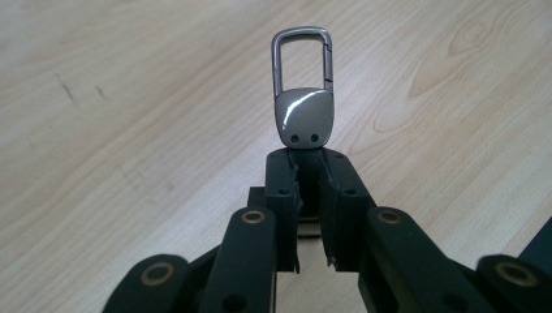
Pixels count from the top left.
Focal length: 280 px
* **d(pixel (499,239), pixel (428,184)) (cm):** 6
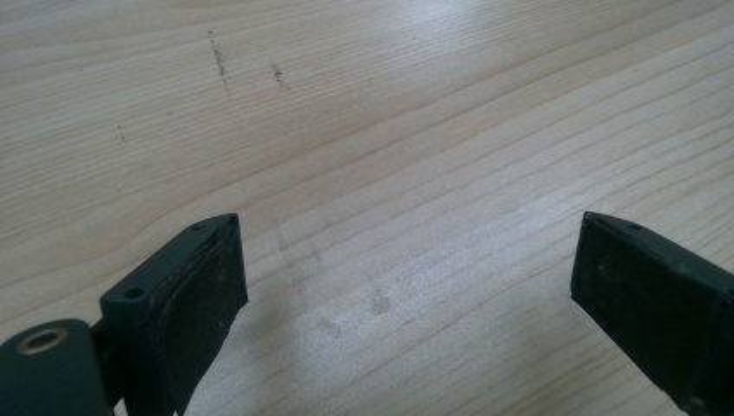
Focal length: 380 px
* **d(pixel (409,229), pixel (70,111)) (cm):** 14
